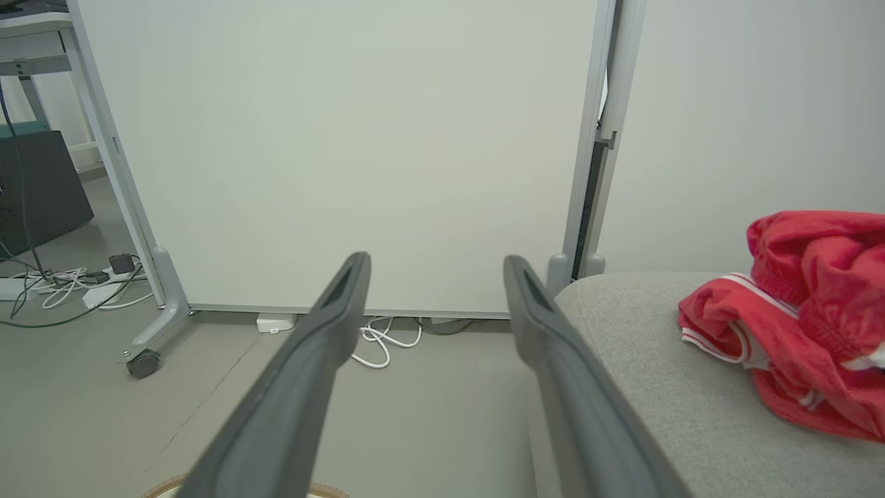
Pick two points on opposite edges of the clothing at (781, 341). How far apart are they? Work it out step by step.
Physical span ≈ 14.9 cm
Opposite edges: (781, 212), (781, 416)
Span in the image = 416 - 212 = 204 px
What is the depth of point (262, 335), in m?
0.87
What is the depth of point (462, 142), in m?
0.65
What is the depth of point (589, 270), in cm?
74.5
